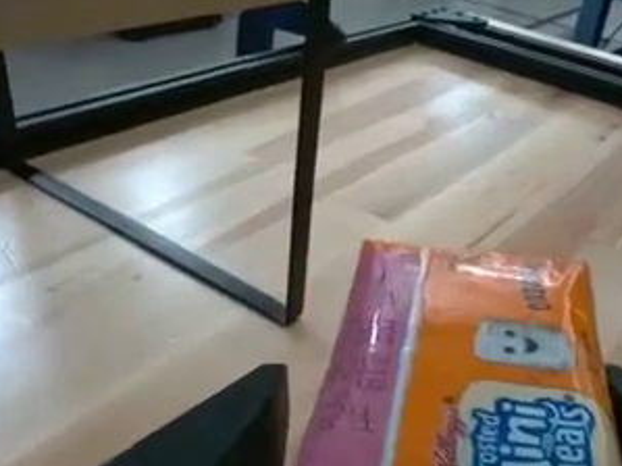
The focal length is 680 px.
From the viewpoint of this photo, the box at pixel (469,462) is 3.0 in away.
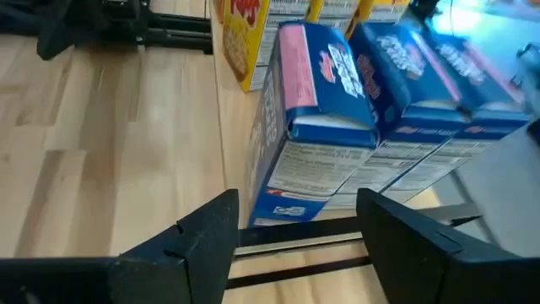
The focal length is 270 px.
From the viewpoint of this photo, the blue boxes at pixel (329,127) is 4.3 in away.
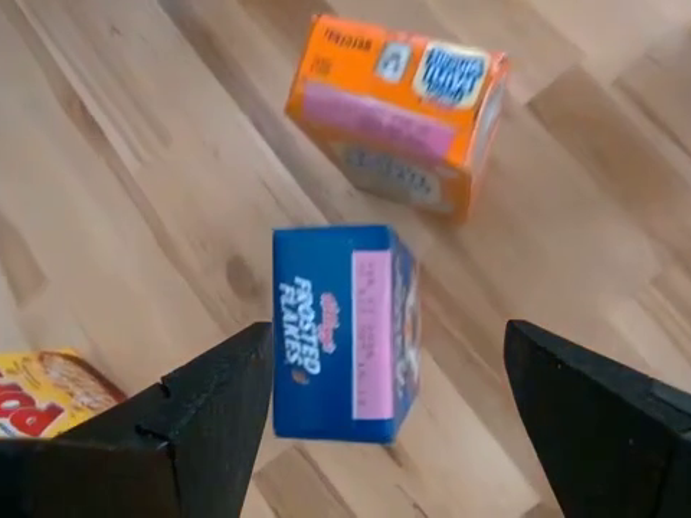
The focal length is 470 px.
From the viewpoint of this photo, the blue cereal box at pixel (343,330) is 6.1 in away.
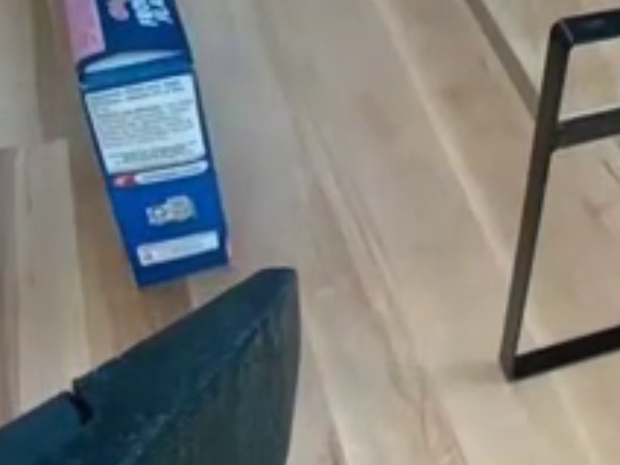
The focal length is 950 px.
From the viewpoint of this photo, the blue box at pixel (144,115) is 14.0 in away.
